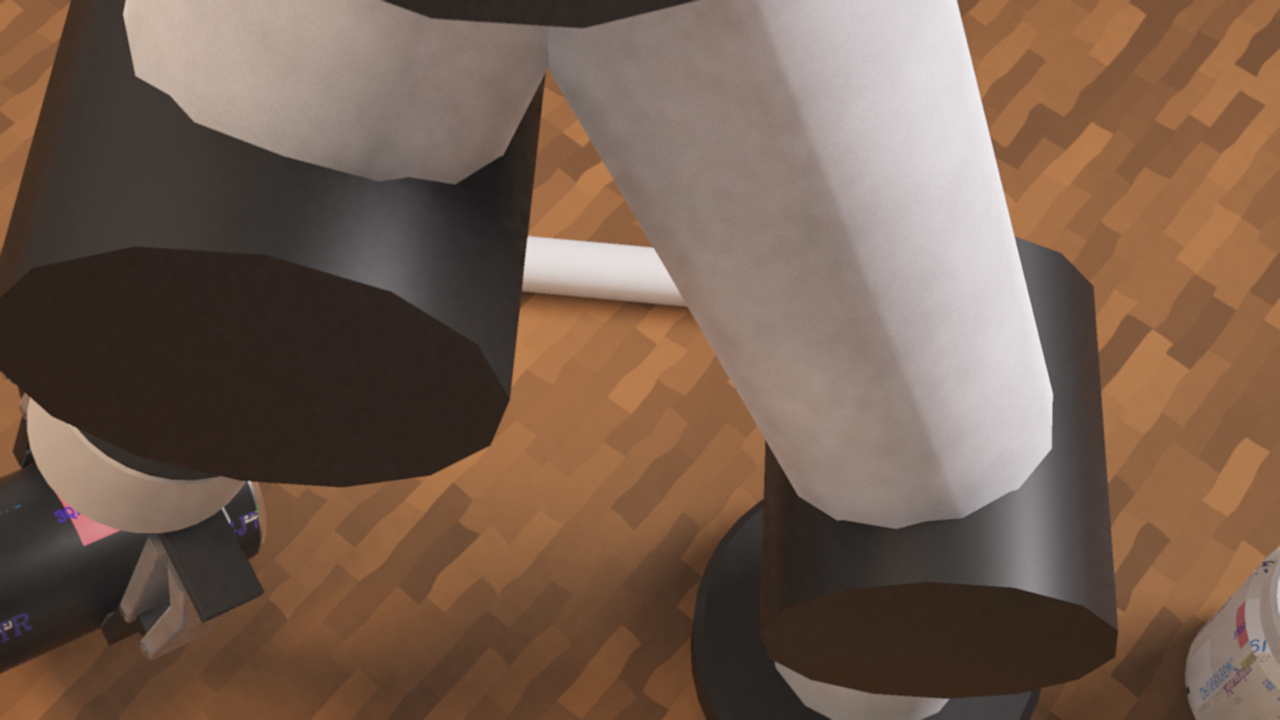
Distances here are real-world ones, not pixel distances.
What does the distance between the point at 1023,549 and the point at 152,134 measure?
0.27 metres

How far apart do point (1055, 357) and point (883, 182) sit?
186 mm

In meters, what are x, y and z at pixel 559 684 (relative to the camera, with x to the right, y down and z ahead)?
(-0.033, 0.133, 0.701)

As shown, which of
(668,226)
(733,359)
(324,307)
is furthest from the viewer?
(733,359)

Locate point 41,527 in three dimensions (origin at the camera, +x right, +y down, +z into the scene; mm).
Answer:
(-212, 59, 607)

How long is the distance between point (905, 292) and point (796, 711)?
319 millimetres

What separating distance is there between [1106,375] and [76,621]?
17.65 inches

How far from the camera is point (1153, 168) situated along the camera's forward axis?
2.702 feet

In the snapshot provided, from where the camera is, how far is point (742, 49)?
11.83 inches

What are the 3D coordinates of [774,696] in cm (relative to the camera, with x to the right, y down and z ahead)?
(5.2, 13.0, 66.4)

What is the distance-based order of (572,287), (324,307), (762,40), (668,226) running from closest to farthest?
(762,40) < (324,307) < (668,226) < (572,287)

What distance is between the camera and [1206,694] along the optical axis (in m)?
0.68

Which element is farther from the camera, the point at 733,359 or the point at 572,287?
the point at 572,287

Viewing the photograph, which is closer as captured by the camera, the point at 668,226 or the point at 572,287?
the point at 668,226

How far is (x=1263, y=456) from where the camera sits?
29.64 inches

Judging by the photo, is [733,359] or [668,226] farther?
[733,359]

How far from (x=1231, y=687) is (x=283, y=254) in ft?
1.54

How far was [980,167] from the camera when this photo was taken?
0.38 m

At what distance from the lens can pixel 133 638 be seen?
2.322 feet

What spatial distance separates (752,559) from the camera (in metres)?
0.69

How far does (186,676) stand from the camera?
2.298 ft

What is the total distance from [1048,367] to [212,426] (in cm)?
25.4

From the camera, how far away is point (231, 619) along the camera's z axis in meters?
0.71
